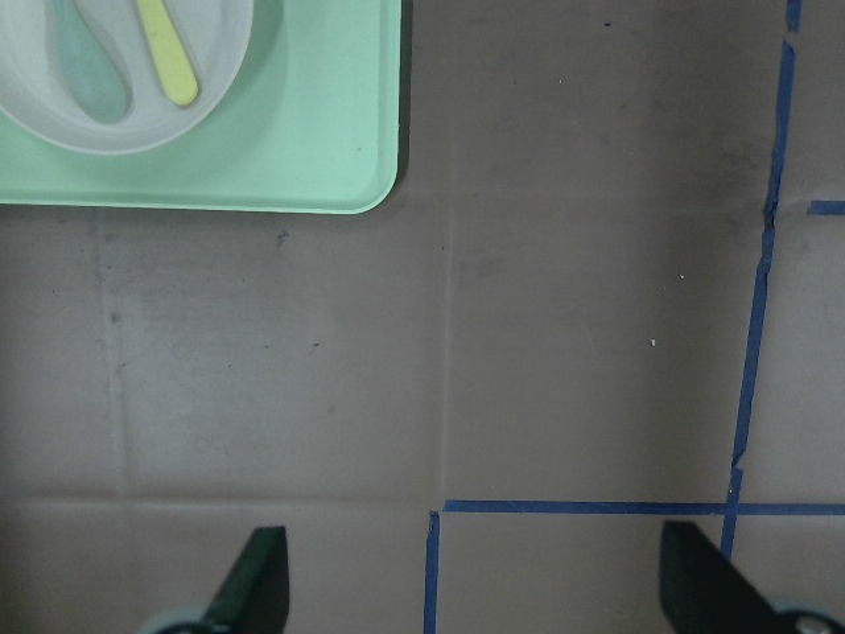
How far should the pale green rectangular tray located at (x=300, y=138) move left/right, up/down and forward/back, in the camera's frame, to reach where the spoon located at (x=93, y=75) is? (Unit: cm)
Left by 13.9 centimeters, up by 3.9 centimeters and back by 1.1 centimeters.
To come in line with the gripper, should the plate located at (x=215, y=27) be moved right or left in this photo?
Right.
Starting at the plate located at (x=215, y=27) in the picture, would you move down or up to reach the pale green rectangular tray located at (x=300, y=138)?
Down.
